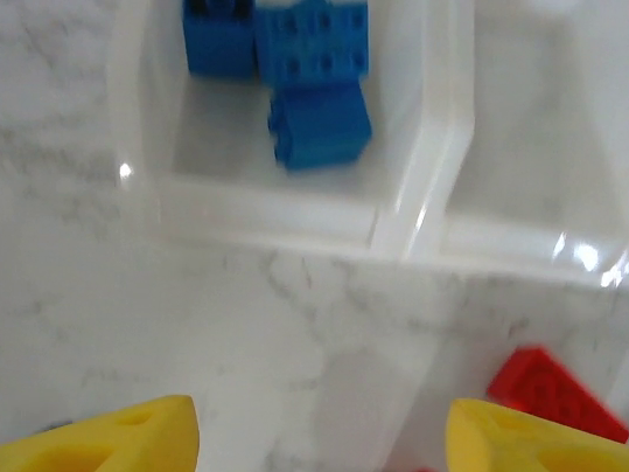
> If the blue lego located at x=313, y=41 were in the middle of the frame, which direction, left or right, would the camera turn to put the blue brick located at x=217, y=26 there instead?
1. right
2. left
2
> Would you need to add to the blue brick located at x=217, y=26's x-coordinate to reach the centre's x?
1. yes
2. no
1
